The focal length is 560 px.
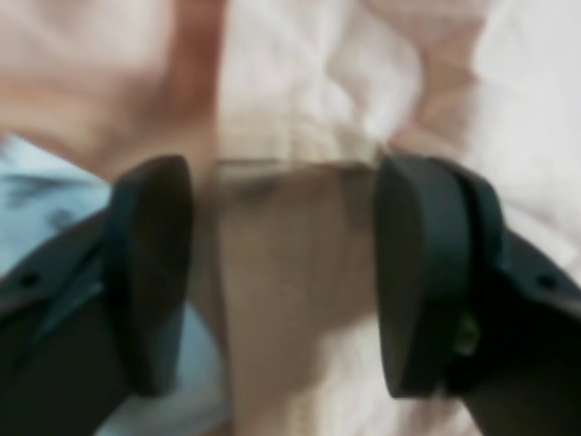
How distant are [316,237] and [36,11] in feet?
0.246

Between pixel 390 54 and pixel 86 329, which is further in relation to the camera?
pixel 390 54

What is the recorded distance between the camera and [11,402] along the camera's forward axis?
0.072 metres

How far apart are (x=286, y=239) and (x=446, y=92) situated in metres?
0.048

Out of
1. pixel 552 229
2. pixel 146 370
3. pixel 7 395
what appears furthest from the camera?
pixel 552 229

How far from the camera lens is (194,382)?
124 mm

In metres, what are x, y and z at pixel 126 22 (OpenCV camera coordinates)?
(-0.036, -0.042, 0.122)

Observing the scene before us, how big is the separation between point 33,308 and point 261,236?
2.01 inches

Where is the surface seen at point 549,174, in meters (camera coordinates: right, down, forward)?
(0.062, -0.010, 0.133)

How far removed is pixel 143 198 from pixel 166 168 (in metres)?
0.011

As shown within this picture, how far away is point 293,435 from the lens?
0.130 meters

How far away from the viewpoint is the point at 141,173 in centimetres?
9.7

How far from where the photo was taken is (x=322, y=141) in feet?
0.382

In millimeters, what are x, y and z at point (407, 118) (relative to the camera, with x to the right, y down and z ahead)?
(25, -22, 122)

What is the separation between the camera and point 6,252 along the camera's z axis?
114mm

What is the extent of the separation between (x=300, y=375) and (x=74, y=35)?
88mm

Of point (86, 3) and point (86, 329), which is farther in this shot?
point (86, 3)

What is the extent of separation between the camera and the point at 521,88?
12.8cm

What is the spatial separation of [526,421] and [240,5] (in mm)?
91

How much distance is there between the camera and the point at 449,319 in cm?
8.5

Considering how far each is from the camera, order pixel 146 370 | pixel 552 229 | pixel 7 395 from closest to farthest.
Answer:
pixel 7 395
pixel 146 370
pixel 552 229

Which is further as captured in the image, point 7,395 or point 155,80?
point 155,80

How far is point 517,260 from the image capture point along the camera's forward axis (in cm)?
8.5
